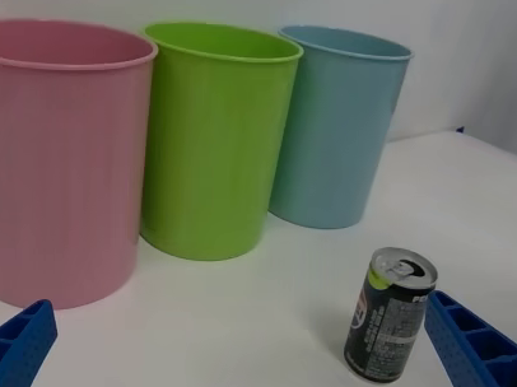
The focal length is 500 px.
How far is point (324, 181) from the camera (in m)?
0.596
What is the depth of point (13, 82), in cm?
34.4
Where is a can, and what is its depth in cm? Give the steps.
Location: (387, 317)
Endpoints: (367, 380), (410, 251)
Size in pixels = sqrt((410 - 367)^2 + (380 - 251)^2) = 136 px
Real size: about 11.3 cm
Distance = focal length * real size / size in pixels = 500 * 11.3 / 136 = 41.5 cm
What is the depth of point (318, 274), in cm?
53.6
